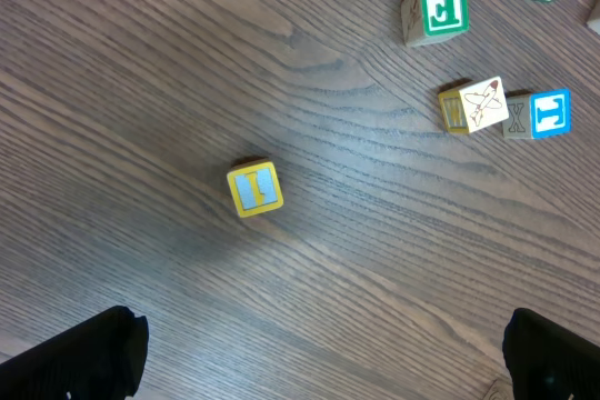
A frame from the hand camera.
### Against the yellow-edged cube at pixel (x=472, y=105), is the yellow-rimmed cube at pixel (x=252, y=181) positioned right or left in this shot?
left

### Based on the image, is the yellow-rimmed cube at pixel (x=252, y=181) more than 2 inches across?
no

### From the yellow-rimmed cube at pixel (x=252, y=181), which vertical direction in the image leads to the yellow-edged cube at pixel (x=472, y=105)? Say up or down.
up

